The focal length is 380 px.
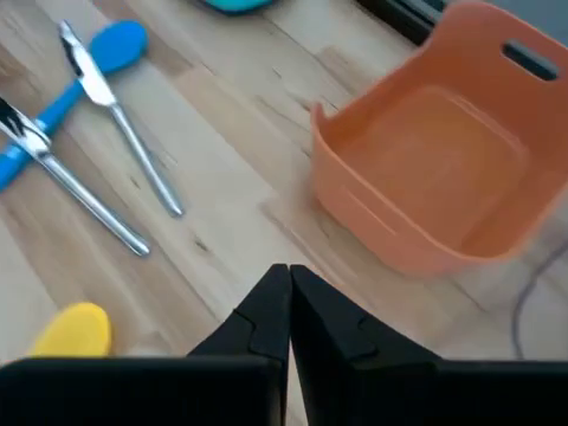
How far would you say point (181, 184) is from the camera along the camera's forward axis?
29.8cm

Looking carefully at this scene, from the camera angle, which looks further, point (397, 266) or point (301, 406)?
point (397, 266)

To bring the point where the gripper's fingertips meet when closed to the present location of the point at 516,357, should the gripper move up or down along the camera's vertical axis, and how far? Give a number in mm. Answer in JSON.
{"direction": "down", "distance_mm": 78}

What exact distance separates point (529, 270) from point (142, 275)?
0.28 m

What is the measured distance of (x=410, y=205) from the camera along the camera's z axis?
31.2 cm

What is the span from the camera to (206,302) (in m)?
0.26

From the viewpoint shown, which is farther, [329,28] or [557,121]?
[329,28]

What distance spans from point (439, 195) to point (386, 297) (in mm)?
99

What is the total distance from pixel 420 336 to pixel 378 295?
38mm

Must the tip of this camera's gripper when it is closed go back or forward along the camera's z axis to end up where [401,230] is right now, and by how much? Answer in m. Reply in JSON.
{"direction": "forward", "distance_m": 0.122}

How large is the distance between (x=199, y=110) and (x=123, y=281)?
16.0 centimetres

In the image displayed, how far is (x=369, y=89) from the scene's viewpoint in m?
0.29

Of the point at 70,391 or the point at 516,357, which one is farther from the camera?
the point at 516,357

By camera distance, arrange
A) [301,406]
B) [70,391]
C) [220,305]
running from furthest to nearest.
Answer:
[220,305] → [301,406] → [70,391]

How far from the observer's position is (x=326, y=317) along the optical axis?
0.231 ft

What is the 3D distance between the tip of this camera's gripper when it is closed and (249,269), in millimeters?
168

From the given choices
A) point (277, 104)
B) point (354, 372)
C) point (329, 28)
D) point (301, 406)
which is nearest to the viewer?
point (354, 372)

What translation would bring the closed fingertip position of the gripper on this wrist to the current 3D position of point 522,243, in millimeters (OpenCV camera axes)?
(124, -3, 104)

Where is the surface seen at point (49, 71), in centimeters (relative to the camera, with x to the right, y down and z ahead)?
(-21.4, -12.9, 33.3)

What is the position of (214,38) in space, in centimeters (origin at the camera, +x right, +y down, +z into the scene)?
(-6.9, -17.2, 37.4)

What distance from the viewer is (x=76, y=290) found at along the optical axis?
25.2cm

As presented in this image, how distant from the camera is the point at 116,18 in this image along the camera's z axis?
0.37m

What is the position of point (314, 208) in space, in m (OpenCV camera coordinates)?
(0.023, -0.003, 0.302)

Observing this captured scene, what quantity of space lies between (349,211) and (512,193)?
0.473 feet

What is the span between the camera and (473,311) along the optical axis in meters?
0.28

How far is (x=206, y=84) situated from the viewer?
34.7 cm

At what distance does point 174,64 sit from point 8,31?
166mm
